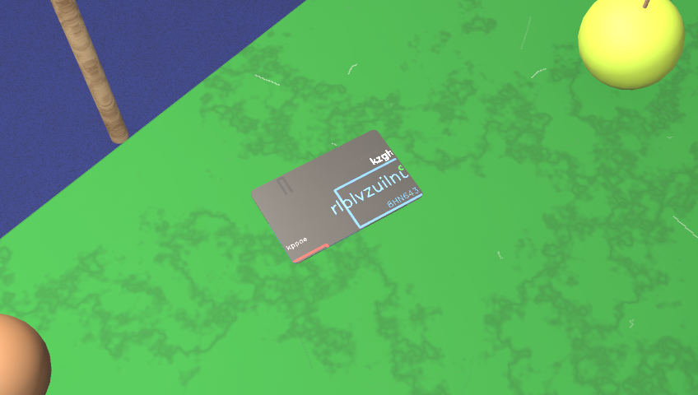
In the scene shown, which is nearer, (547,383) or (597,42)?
(547,383)

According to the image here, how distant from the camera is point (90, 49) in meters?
1.15

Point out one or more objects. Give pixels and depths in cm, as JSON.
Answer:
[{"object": "card", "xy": [335, 195], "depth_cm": 49.8}]

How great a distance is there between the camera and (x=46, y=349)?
42.4 cm

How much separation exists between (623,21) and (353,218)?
0.19 metres

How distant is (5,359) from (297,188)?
7.18 inches

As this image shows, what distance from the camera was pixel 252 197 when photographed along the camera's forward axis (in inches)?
19.60

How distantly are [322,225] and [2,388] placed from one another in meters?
0.19

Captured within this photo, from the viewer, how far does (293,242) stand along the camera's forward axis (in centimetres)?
48.4

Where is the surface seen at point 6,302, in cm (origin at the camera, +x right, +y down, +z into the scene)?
(-18.5, 5.7, 46.7)

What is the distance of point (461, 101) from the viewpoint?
0.53 metres

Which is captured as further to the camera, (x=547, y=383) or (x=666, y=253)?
(x=666, y=253)

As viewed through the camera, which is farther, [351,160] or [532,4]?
[532,4]

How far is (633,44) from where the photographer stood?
19.37 inches

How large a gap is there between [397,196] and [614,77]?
0.15m

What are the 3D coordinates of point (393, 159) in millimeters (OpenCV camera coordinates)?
(26, -23, 510)

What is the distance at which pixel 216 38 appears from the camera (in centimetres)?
143.7

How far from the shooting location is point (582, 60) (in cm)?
52.6
